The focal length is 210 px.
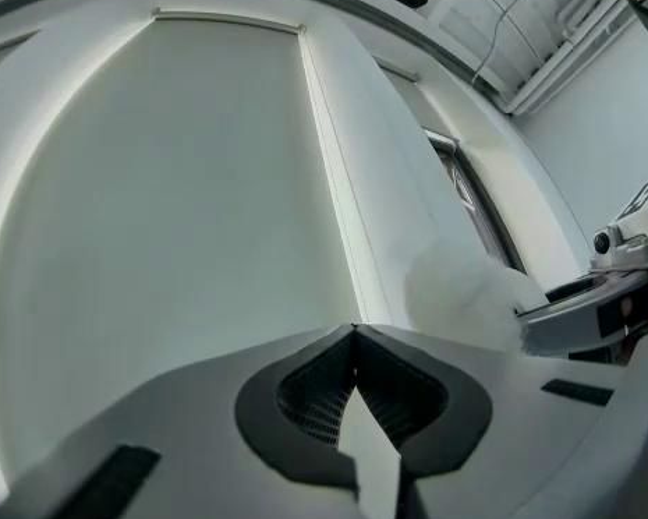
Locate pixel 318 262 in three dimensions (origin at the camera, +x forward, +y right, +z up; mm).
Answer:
(373, -10, -6)

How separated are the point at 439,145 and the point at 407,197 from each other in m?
0.867

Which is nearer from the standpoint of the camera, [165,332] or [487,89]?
[165,332]

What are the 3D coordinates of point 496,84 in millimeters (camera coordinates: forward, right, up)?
(1080, 1502, 1494)

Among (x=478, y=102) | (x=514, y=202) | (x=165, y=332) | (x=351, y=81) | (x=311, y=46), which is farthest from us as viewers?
(x=478, y=102)

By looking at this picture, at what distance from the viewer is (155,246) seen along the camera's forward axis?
29.6 centimetres

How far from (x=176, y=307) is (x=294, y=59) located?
0.913 meters

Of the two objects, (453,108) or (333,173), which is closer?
(333,173)

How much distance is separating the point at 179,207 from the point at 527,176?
3.832 ft

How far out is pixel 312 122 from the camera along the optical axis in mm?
500

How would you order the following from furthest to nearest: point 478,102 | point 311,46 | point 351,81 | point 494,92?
point 494,92 → point 478,102 → point 311,46 → point 351,81

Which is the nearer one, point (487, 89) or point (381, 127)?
point (381, 127)

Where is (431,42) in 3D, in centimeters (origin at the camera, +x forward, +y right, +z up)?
(93.4, 76.6, 159.1)

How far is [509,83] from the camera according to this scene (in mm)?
1165

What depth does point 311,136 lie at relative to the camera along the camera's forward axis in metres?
0.477

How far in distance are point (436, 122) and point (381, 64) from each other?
51.8cm

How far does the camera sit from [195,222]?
329 millimetres

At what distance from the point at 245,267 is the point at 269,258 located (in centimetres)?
4.0

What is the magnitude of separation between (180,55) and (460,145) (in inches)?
51.85

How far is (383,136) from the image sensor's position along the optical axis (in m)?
0.303

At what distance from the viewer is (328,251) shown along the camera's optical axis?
0.386m

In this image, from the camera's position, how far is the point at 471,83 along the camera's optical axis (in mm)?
1136

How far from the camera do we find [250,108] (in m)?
0.449
